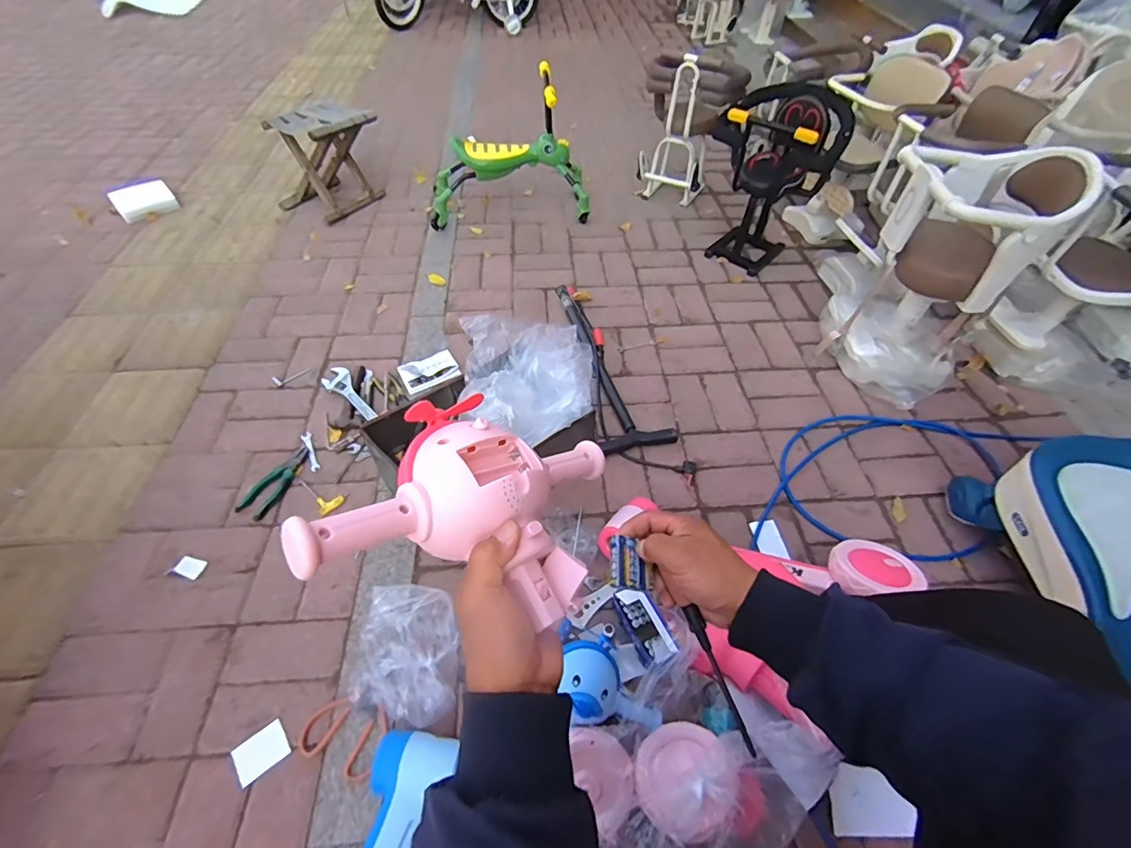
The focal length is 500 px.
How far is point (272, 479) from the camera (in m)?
1.08
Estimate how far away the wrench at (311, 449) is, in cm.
115.8
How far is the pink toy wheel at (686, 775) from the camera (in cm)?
69.3
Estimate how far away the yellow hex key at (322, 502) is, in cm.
108.7
